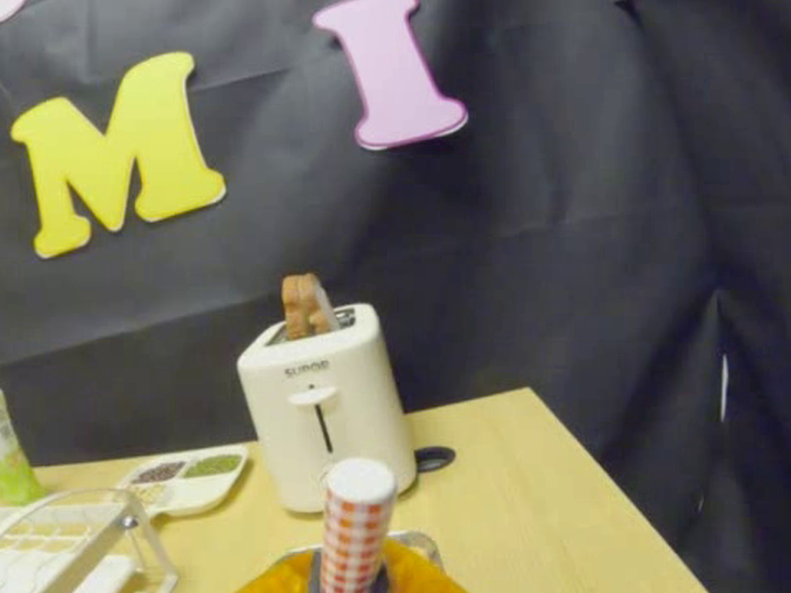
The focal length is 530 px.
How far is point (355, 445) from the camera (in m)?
0.412
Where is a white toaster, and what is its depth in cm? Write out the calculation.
Location: (315, 381)
Opposite edges: (256, 430), (396, 391)
Size in pixels = sqrt((396 - 256)^2 + (430 - 391)^2) = 145 px
Physical size ≈ 11.8 cm
Depth = focal length * physical size / size in pixels = 530 * 11.8 / 145 = 43.1 cm
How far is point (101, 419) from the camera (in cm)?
77.5
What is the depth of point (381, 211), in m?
0.715
